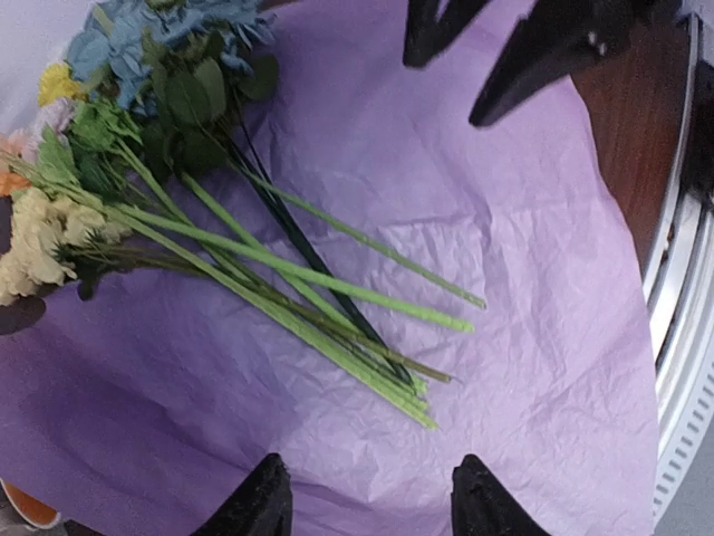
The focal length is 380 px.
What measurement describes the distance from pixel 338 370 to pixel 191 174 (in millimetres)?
187

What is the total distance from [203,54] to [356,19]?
0.15 metres

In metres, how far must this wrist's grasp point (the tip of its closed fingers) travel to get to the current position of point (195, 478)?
0.15

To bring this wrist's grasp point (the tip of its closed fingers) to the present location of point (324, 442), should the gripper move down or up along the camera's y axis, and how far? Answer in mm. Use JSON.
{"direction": "down", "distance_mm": 57}

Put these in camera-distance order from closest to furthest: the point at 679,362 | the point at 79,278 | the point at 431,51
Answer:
the point at 431,51
the point at 679,362
the point at 79,278

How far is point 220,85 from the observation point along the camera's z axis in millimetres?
245

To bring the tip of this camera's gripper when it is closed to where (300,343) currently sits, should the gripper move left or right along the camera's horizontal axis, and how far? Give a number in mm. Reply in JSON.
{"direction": "left", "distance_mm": 46}

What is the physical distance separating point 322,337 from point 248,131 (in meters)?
0.19

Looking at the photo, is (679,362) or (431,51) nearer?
(431,51)

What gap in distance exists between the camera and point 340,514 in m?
0.21

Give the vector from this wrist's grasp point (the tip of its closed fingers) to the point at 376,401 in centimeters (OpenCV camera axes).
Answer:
(0.5, 2.9, 15.1)

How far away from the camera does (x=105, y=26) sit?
203mm

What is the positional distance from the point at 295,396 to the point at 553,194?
231 mm

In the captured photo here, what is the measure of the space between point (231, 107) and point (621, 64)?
14.90 inches

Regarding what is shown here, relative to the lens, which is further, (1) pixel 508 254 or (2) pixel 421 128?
(2) pixel 421 128

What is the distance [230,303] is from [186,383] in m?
0.07

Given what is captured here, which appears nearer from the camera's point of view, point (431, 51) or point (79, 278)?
point (431, 51)

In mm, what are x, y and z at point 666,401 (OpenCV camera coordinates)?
(237, 97, 221)

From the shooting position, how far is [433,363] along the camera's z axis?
24.7 centimetres

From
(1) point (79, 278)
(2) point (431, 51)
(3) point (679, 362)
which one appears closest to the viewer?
(2) point (431, 51)

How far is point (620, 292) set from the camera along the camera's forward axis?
0.759ft

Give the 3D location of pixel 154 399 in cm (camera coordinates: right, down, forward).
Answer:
(-16.8, 9.5, 25.5)

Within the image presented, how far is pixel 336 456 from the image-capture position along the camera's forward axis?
234 mm

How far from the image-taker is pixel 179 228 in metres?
0.25

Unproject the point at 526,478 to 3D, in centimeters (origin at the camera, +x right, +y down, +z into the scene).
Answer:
(11.4, 14.3, 22.7)

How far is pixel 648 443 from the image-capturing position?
8.52 inches

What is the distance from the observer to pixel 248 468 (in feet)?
0.75
